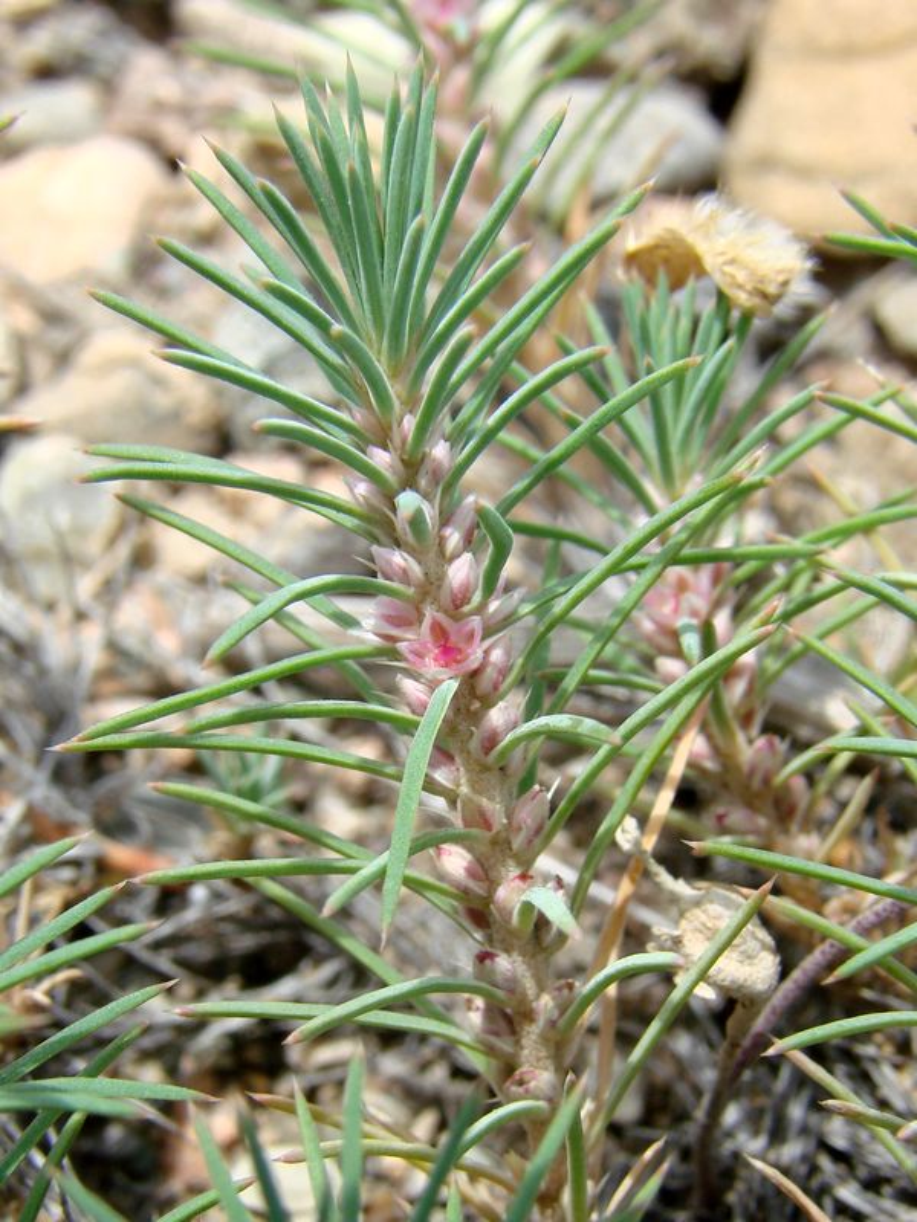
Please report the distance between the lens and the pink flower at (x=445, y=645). 12.2 cm.
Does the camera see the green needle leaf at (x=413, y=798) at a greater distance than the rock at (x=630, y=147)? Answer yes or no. No.
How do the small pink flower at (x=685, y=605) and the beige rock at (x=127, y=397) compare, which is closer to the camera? The small pink flower.
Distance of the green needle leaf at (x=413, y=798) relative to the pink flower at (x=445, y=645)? 1.4 cm.
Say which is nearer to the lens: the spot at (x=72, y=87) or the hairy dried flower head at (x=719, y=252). The hairy dried flower head at (x=719, y=252).
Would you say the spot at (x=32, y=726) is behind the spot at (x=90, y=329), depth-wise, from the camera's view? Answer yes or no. No.
